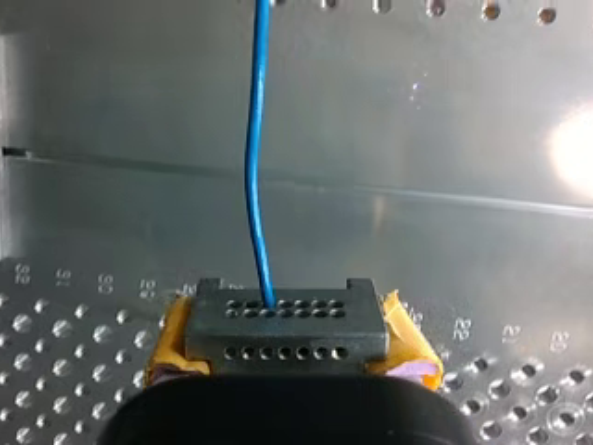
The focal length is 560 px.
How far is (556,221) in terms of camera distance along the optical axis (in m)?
0.228

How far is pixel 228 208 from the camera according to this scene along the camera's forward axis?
0.239 m

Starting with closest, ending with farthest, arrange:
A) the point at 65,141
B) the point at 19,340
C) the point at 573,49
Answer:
the point at 573,49, the point at 65,141, the point at 19,340

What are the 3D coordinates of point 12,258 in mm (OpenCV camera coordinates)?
(-132, 17, 254)

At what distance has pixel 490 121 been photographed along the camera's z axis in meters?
0.222

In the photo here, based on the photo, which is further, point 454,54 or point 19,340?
point 19,340

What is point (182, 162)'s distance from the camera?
237 millimetres

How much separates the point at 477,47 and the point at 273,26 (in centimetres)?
7.8

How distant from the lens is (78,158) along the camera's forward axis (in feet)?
0.790

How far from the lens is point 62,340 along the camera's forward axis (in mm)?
260

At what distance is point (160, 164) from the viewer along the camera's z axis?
0.238 metres

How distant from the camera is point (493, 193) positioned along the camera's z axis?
8.96 inches

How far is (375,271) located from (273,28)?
108 millimetres

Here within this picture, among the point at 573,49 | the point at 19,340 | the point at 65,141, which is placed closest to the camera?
the point at 573,49

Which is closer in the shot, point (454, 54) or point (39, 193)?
point (454, 54)

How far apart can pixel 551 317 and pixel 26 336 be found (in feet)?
0.775

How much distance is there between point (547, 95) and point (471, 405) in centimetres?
13.3

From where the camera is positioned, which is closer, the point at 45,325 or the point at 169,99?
the point at 169,99

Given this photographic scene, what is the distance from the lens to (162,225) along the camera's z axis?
0.244m

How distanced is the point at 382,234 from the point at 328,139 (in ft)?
0.149

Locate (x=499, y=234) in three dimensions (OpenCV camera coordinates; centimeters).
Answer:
(8.2, 0.5, 23.1)

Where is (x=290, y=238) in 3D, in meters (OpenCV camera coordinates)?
(-0.003, 0.007, 0.240)
